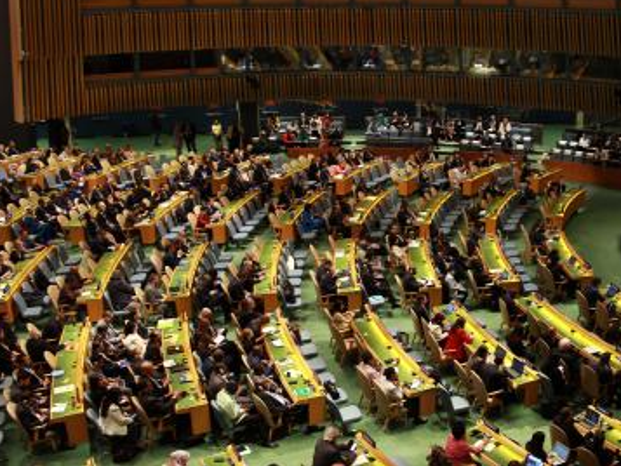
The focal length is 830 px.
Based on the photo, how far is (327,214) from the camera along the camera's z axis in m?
22.9

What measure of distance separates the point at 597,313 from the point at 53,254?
39.9ft

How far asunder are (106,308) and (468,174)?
42.3 feet

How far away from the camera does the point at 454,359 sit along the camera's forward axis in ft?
47.8

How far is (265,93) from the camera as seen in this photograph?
111 feet

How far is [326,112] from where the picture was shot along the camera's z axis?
37853 millimetres

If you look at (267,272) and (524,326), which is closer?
(524,326)

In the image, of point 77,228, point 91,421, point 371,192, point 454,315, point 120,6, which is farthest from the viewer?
point 120,6

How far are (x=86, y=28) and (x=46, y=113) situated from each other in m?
3.30

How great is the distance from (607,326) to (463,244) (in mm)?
5057

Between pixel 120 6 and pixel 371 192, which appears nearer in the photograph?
pixel 371 192

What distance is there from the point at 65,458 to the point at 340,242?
978 centimetres

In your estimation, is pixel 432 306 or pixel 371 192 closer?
pixel 432 306

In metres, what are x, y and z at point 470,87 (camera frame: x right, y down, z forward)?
(6.18, -5.60, 32.03)

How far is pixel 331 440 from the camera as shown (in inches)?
432

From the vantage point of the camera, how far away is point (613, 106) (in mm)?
28538

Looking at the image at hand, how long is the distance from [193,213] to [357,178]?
6.00m

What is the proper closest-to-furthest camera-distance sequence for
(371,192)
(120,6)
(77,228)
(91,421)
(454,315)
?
(91,421), (454,315), (77,228), (371,192), (120,6)

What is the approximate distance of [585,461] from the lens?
35.2ft

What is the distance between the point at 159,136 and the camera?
120ft

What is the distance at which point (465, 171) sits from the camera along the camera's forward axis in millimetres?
26262

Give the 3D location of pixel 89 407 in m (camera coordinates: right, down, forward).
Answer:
(-3.37, 2.70, 13.12)

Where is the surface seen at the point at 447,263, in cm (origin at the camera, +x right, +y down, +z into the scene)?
(307, 67, 1839)
